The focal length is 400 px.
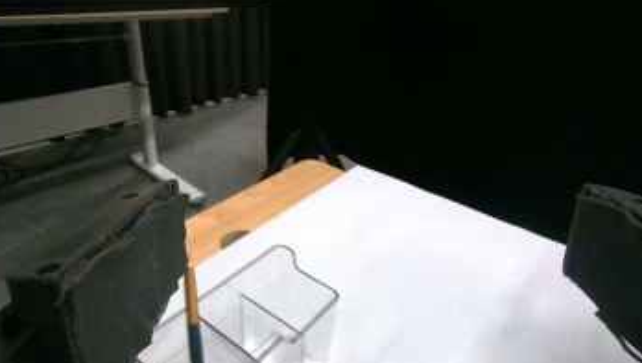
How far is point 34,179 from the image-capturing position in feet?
5.47

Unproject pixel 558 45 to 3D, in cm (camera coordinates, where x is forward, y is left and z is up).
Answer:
(103.7, -63.2, 36.4)

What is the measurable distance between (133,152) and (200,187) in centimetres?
46.0

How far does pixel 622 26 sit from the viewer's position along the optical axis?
3.068 feet

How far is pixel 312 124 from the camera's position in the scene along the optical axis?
61.83 inches

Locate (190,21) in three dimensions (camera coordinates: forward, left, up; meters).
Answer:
(2.191, 0.703, 0.871)

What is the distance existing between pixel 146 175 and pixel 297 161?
2.203 feet

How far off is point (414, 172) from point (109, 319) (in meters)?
1.44

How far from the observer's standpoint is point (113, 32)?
1862 mm

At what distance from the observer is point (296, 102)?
1.55 meters

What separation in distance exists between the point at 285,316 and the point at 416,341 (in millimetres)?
133

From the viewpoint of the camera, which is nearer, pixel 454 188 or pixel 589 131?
pixel 589 131

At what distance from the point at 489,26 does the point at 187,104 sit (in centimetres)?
174.8

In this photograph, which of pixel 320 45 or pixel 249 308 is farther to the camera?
pixel 320 45

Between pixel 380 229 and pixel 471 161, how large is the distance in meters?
0.90

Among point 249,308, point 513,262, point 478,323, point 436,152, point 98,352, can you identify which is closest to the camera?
point 98,352

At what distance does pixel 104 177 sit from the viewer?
172.2 centimetres

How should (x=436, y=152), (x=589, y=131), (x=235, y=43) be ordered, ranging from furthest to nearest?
(x=235, y=43)
(x=436, y=152)
(x=589, y=131)

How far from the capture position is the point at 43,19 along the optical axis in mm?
865

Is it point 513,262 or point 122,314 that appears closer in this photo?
point 122,314

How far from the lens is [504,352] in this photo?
363mm

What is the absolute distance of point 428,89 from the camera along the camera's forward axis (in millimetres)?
1310

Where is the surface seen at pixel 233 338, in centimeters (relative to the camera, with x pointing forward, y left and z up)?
(28.1, 6.1, -11.0)
